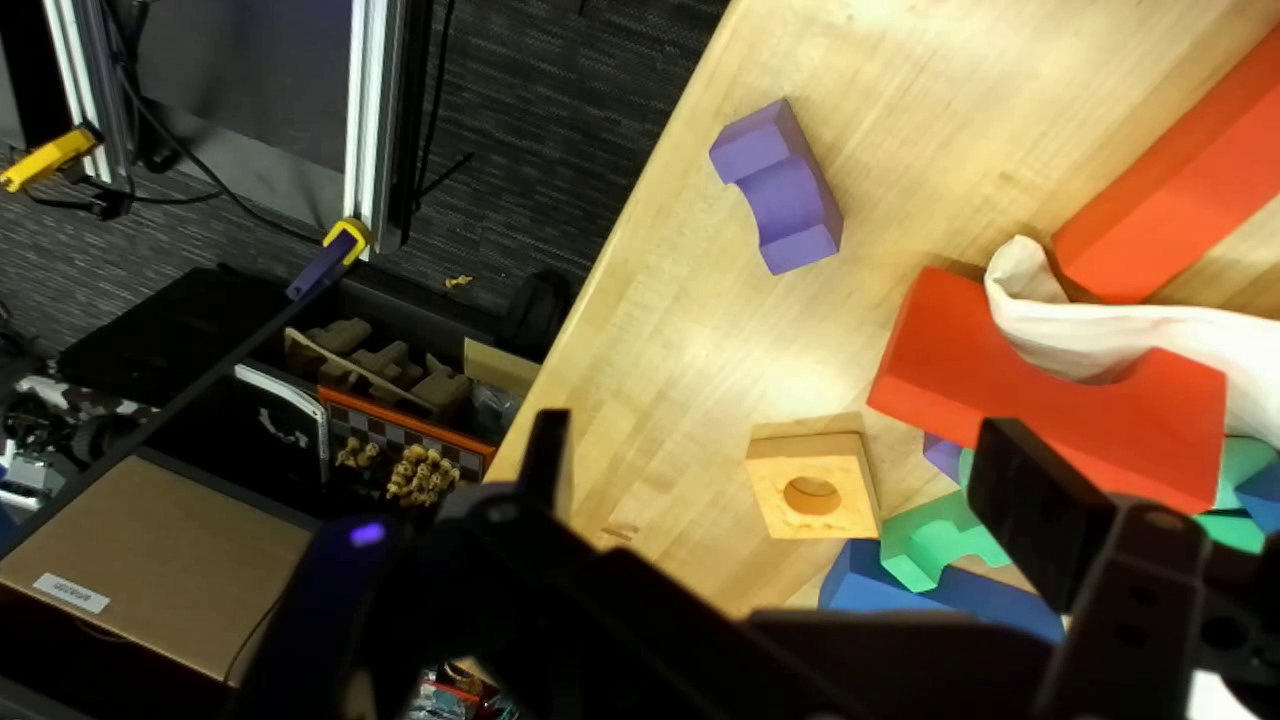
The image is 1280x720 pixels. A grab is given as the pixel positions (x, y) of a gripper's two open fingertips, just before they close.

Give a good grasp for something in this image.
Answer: [[733, 201], [835, 156]]

